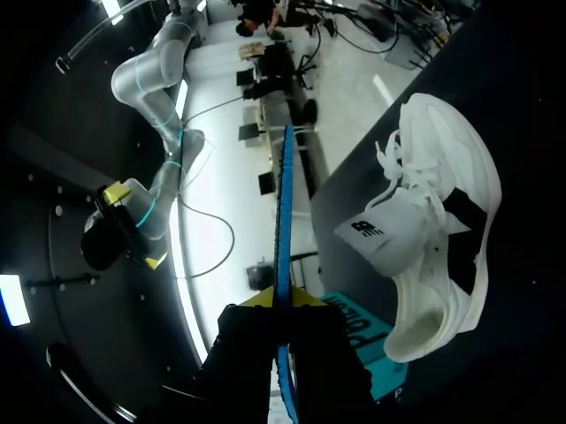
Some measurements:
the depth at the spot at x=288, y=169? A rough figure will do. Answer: Roughly 0.1 m.
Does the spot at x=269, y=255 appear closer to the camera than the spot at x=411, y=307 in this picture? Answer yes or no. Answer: no
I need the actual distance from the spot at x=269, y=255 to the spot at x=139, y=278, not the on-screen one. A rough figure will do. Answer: Somewhere around 2.3 m.
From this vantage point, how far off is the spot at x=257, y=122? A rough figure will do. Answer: About 3.2 m.
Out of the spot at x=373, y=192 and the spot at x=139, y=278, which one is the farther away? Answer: The spot at x=139, y=278 is more distant.
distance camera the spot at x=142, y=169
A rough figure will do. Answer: Its depth is about 2.7 m.
